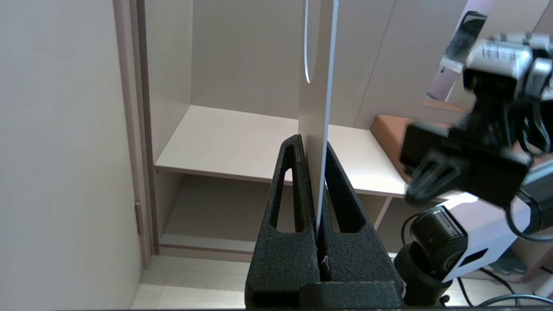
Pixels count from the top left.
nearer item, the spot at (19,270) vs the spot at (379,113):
spot at (19,270)
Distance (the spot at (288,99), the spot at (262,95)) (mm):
119
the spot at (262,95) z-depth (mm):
1305
